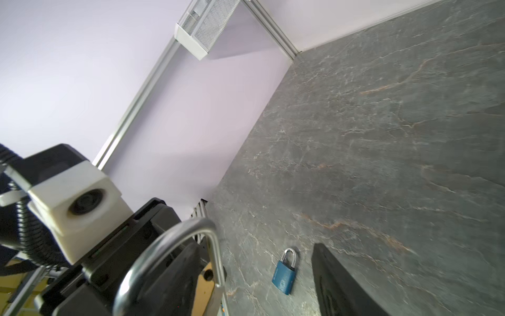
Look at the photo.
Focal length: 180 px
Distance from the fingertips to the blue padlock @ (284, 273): 10.0 in.
